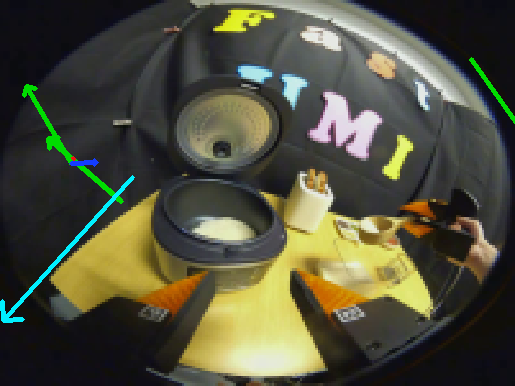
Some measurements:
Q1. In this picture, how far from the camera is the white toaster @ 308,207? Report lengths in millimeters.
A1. It's about 530 mm away.

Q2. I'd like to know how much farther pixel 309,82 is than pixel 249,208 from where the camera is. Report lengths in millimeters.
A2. Approximately 239 mm.

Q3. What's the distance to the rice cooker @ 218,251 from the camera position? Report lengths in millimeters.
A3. Around 205 mm.

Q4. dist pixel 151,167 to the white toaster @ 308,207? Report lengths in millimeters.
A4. Looks like 772 mm.

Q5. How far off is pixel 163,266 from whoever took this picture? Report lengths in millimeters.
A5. Estimated at 206 mm.

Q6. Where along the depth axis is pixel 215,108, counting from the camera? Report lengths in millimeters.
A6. Around 270 mm.

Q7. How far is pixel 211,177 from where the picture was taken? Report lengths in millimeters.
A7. Approximately 372 mm.

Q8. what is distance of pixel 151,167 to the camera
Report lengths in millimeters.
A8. The depth is 760 mm.

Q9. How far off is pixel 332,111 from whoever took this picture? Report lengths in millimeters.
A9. It's about 680 mm away.

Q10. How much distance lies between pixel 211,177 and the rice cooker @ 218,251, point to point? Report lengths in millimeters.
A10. Approximately 216 mm.

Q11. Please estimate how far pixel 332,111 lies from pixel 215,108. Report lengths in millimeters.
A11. Estimated: 657 mm.

